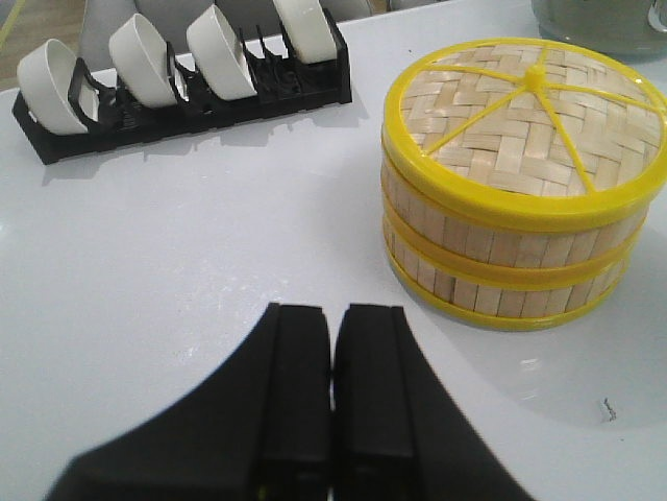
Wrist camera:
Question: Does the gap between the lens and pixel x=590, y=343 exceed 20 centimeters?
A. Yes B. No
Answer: A

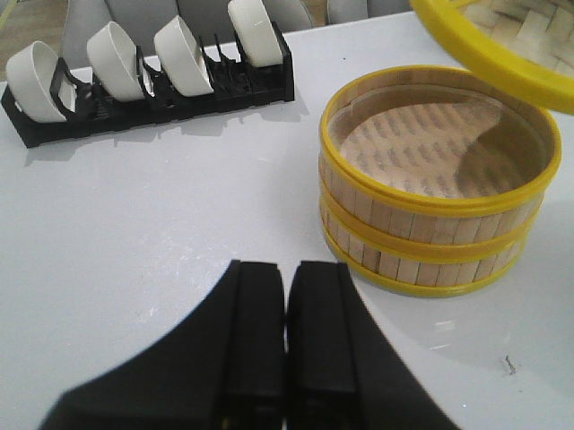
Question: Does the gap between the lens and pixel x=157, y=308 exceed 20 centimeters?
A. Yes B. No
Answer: A

